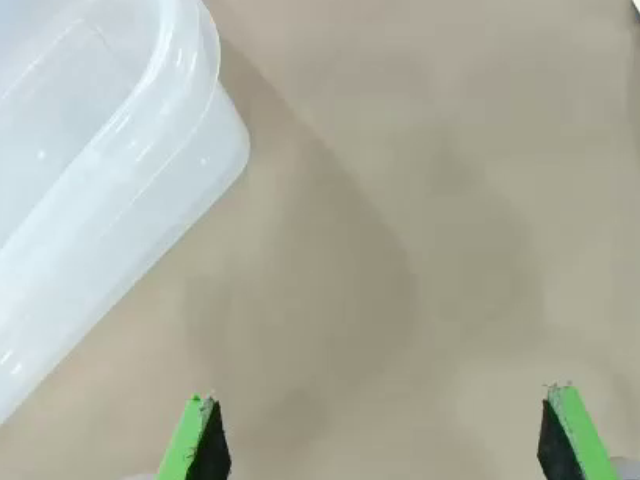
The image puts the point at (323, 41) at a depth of 10.5 inches.
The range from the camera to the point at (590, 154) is 9.1 inches.
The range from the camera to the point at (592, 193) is 9.0 inches.
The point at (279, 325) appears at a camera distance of 10.0 inches.
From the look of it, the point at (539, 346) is 8.9 inches from the camera.
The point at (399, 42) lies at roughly 10.2 inches from the camera.
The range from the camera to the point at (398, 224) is 9.7 inches.
